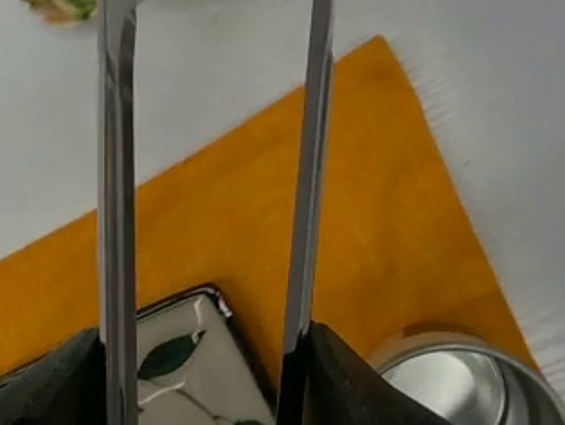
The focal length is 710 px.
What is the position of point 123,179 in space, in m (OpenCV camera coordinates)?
(-0.074, -0.015, 0.325)

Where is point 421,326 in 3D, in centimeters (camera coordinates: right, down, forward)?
(6.0, 5.0, 31.1)

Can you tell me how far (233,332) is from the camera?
307mm

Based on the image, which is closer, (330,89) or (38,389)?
(38,389)

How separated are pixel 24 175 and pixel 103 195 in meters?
0.04

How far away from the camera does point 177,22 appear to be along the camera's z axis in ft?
1.07

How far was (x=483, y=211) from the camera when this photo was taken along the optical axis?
1.027 feet

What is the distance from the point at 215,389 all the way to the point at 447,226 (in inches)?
4.88

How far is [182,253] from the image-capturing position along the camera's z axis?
0.32m

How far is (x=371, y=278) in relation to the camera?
1.028 ft

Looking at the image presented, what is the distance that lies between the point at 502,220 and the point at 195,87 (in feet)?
0.48

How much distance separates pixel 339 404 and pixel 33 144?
10.77 inches

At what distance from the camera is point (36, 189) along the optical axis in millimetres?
334

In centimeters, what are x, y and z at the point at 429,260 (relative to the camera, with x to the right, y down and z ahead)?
(6.3, 2.1, 31.1)

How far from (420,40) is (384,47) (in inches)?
0.81

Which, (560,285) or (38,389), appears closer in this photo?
(38,389)

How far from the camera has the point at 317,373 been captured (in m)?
0.12

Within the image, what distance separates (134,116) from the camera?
32.9 centimetres

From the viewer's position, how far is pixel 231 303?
1.042ft

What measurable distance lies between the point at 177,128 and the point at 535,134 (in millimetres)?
156

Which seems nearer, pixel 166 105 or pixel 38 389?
pixel 38 389
